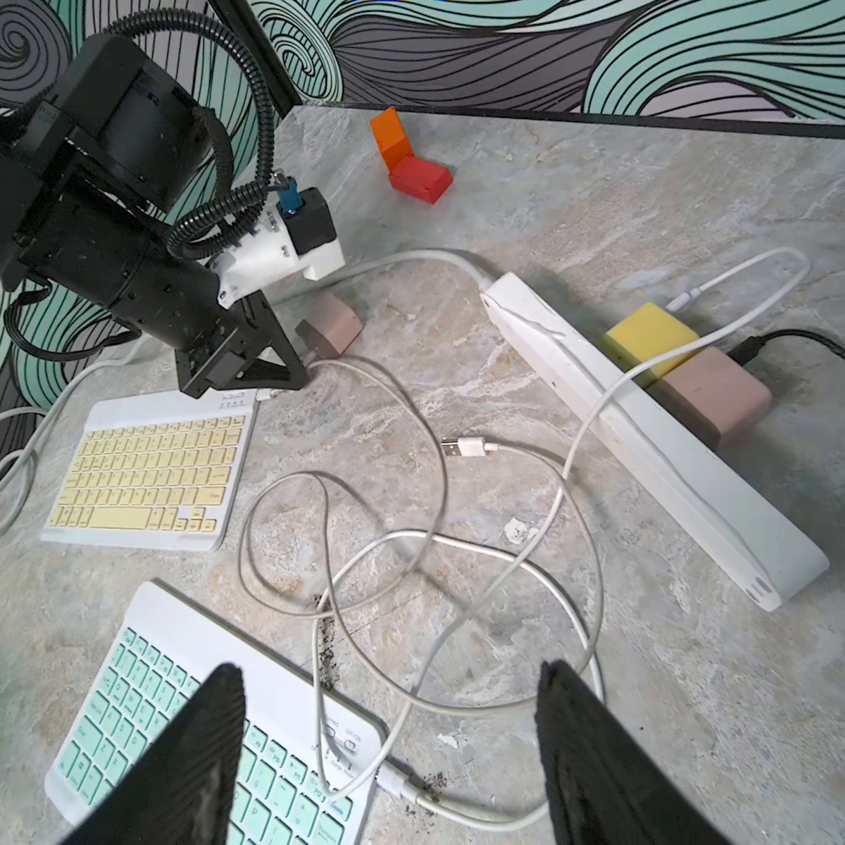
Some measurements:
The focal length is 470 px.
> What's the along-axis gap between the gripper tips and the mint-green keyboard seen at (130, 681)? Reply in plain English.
17.6cm more.
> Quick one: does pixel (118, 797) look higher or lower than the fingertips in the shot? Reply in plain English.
Pixel (118, 797) is lower in the shot.
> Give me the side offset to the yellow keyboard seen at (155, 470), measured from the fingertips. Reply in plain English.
From here, 21.9cm left.
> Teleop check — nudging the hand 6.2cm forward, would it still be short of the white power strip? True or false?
True
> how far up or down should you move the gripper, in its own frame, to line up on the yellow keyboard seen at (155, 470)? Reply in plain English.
It's 15.5cm down.
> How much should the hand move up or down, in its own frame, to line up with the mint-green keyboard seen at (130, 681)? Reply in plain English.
Move the gripper 24.2cm down.
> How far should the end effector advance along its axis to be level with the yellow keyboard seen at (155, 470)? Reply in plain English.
About 32.0cm along the axis.
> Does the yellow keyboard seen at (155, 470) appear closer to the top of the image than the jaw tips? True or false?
True.
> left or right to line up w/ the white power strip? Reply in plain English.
Right, that's it.
